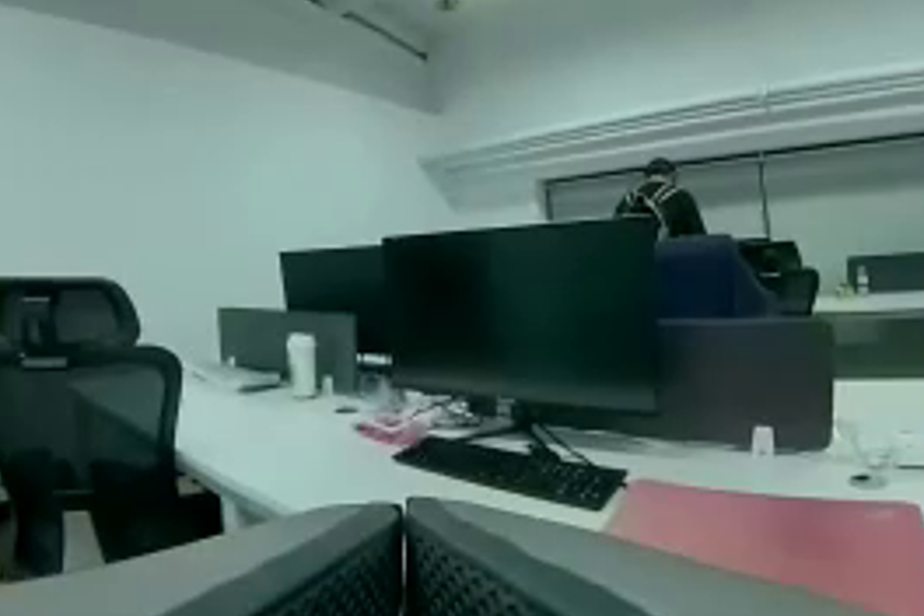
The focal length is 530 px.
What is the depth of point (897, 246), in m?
2.873
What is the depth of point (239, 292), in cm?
308.7
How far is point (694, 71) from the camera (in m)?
3.480
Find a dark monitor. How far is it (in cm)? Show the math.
Location: (544, 313)
Edge pixels: (521, 229), (521, 400)
Size in pixels = 400 - 229 = 171 px
Actual size ~ 34.4 cm
Depth = focal length * actual size / size in pixels = 530 * 34.4 / 171 = 106.6 cm
